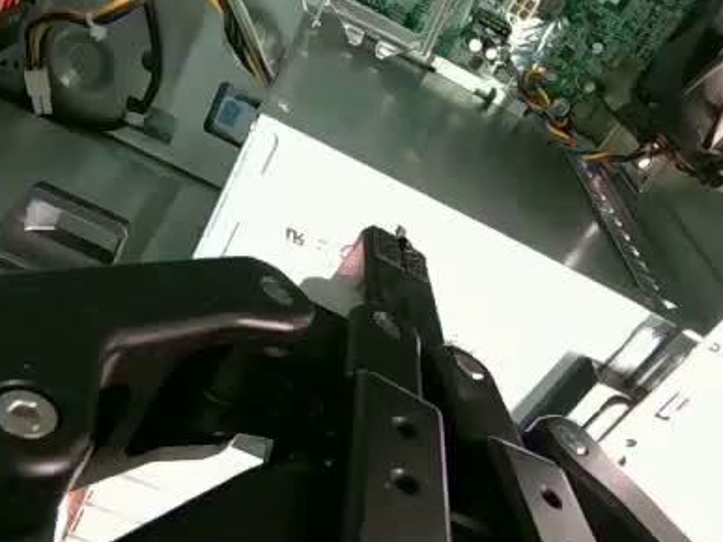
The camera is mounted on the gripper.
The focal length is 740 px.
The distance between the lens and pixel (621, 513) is 10.5cm.
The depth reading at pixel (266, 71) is 31.5cm.
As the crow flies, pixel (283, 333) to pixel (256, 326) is 0.5cm.
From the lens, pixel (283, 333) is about 10.9cm away.
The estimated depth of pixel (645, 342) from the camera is 22.7cm.
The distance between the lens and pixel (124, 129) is 35.2cm.
